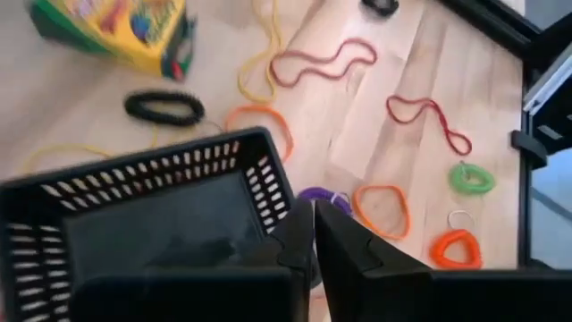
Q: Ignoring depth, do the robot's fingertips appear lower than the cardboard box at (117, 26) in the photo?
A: Yes
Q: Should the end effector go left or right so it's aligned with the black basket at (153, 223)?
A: Left
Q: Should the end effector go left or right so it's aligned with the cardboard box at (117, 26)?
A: Left
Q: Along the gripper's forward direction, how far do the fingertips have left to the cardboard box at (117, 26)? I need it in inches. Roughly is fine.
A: 6 inches
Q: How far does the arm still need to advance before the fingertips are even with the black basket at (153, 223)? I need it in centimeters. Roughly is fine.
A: 9 centimeters
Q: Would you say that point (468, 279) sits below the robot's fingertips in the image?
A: Yes
